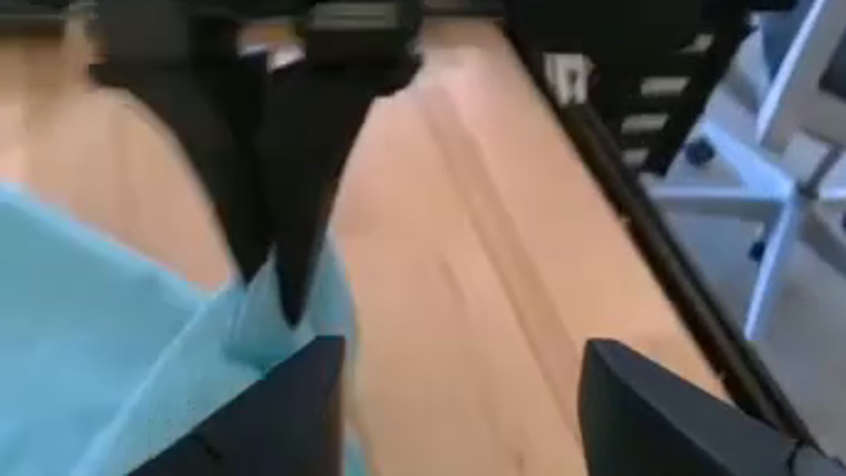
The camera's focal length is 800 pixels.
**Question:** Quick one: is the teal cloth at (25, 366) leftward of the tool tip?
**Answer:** Yes.

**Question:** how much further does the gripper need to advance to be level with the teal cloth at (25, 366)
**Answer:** 21.2cm or so.

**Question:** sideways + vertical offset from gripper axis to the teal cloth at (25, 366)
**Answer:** Move the gripper 17.2cm left and 11.6cm down.

